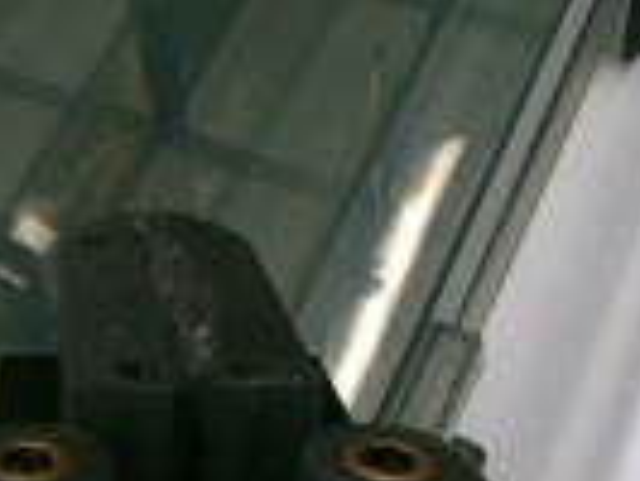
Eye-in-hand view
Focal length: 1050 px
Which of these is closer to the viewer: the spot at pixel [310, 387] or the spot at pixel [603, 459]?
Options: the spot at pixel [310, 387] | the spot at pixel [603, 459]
the spot at pixel [310, 387]
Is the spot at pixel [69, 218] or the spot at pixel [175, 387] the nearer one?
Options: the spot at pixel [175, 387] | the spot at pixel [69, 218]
the spot at pixel [175, 387]
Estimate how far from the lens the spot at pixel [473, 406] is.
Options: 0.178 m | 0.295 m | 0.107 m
0.178 m
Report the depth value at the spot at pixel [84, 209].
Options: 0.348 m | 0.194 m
0.194 m
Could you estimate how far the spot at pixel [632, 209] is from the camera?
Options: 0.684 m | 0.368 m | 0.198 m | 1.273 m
0.198 m
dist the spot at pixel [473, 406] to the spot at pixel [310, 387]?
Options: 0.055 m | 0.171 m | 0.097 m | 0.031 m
0.097 m
